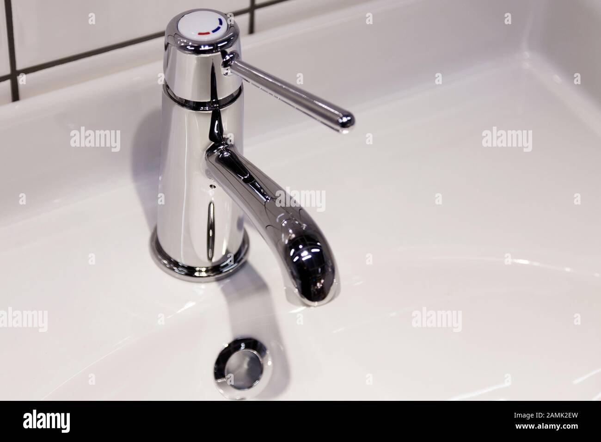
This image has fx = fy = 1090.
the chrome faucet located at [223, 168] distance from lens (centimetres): 56.6
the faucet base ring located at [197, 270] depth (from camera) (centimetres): 63.8
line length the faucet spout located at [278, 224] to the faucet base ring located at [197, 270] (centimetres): 12.0
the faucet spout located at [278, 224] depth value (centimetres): 53.3
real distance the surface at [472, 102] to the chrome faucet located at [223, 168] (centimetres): 25.5
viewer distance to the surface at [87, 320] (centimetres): 61.9
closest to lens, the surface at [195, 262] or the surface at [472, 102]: surface at [195, 262]
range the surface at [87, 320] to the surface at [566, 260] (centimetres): 29.3
